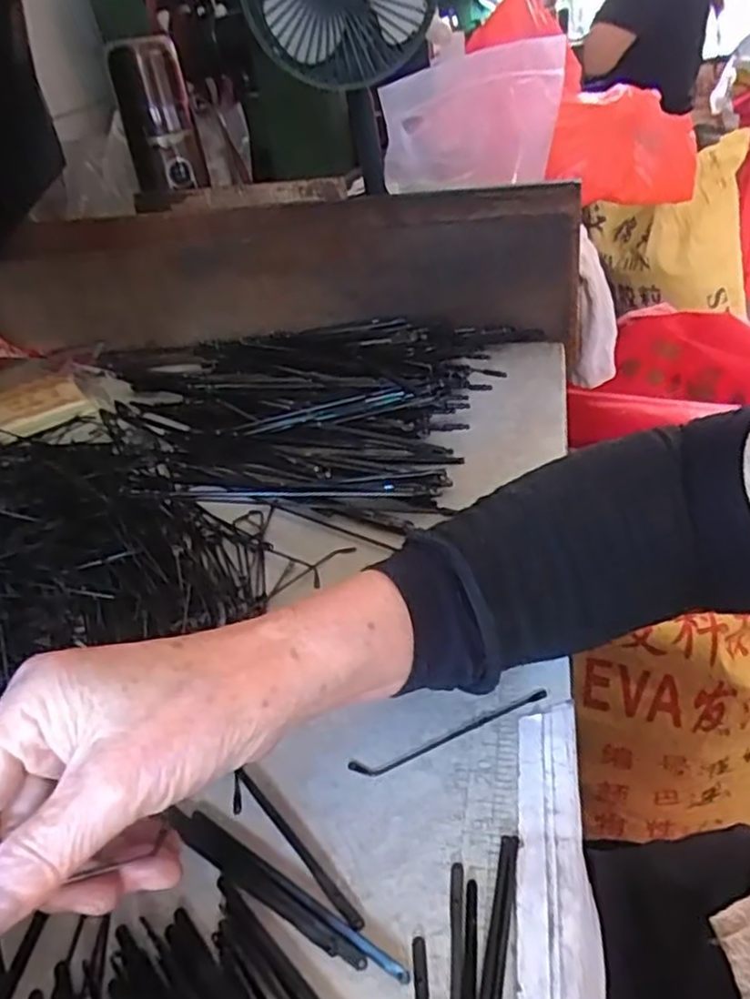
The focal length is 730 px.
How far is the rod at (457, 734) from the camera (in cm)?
29.7
